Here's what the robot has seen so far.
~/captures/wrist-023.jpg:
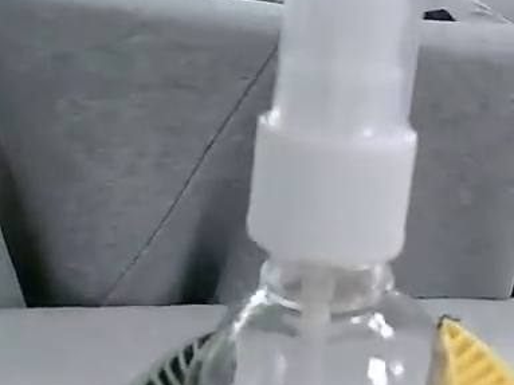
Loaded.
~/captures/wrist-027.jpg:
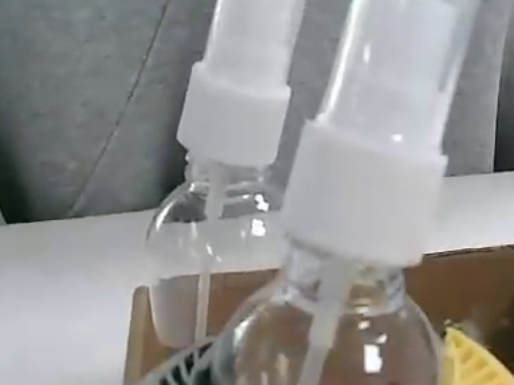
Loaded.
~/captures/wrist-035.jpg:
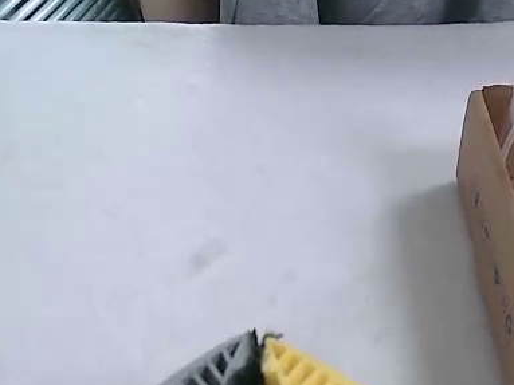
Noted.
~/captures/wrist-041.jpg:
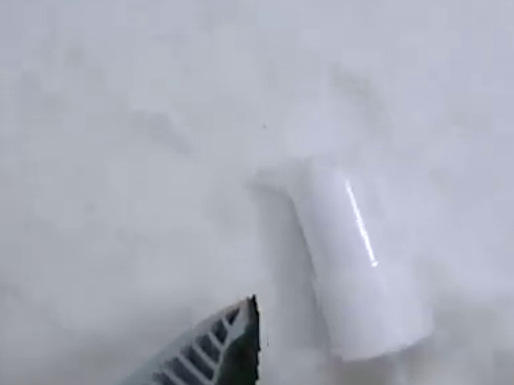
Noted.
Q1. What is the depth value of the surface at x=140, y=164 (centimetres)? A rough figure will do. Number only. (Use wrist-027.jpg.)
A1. 38

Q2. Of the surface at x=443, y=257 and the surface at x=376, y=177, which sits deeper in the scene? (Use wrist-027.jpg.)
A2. surface at x=443, y=257

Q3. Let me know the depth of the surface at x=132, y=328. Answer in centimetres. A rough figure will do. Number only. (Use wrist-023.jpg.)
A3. 36

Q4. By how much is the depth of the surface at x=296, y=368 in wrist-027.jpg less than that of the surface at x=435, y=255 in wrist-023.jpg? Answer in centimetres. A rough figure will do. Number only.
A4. 28

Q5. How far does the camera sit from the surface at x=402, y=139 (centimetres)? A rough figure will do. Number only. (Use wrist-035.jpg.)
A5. 38

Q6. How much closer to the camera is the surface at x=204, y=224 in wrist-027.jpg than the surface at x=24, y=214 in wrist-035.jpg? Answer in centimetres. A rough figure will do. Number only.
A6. 22

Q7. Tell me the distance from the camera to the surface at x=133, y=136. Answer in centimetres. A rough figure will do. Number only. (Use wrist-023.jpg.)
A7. 34

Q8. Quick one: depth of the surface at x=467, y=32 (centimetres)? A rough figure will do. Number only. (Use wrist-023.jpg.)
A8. 31

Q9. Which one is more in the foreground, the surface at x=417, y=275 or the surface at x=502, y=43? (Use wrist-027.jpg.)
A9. surface at x=417, y=275

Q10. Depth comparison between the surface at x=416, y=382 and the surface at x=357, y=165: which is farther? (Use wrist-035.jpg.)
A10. surface at x=357, y=165

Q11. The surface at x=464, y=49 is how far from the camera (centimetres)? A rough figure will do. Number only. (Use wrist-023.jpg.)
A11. 31

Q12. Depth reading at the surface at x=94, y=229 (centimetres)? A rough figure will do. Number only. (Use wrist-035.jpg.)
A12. 34

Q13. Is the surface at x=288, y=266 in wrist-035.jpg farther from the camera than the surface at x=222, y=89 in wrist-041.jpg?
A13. yes

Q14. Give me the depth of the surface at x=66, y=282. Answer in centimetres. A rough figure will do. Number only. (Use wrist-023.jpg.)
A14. 38

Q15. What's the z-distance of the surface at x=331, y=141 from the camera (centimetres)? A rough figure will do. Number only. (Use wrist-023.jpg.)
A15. 8

